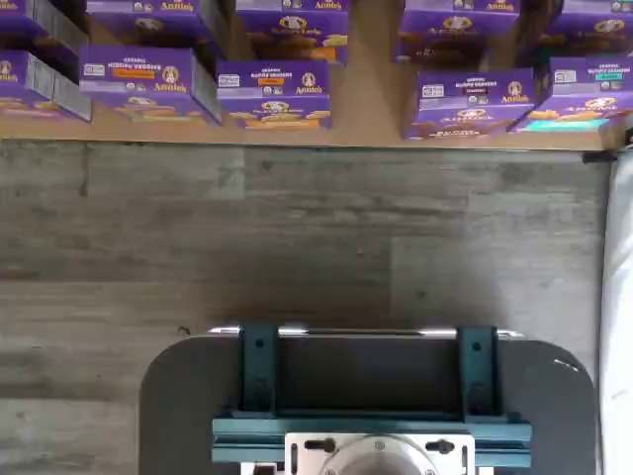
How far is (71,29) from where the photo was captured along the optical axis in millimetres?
871

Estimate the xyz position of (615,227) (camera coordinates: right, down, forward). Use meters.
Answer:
(0.455, -0.033, 0.941)

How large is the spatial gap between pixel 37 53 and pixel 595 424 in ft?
2.897

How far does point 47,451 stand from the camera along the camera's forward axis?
1011 millimetres

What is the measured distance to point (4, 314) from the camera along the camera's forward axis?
101.0 centimetres

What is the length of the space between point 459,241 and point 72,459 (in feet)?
2.433

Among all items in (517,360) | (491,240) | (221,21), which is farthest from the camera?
(491,240)

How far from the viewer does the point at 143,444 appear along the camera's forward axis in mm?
663

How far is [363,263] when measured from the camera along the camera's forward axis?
98.6cm

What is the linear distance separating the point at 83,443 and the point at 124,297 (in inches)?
10.05

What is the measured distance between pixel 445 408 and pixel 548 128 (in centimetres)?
45.8

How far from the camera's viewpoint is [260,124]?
0.867 m

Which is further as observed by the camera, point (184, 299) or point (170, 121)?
point (184, 299)

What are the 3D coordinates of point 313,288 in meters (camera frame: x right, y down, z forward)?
(-0.020, 0.067, 0.991)

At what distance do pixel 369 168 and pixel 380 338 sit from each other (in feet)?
1.303

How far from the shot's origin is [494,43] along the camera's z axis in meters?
0.812

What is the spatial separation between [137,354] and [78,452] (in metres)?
0.193

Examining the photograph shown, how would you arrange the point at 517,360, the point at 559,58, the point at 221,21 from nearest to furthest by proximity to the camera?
1. the point at 517,360
2. the point at 559,58
3. the point at 221,21

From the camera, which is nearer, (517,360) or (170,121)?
(517,360)

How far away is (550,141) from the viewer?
912 mm

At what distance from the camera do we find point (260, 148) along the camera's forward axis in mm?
990

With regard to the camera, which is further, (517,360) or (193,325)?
(193,325)

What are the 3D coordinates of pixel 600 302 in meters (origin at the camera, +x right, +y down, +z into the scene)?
(0.446, 0.087, 0.971)
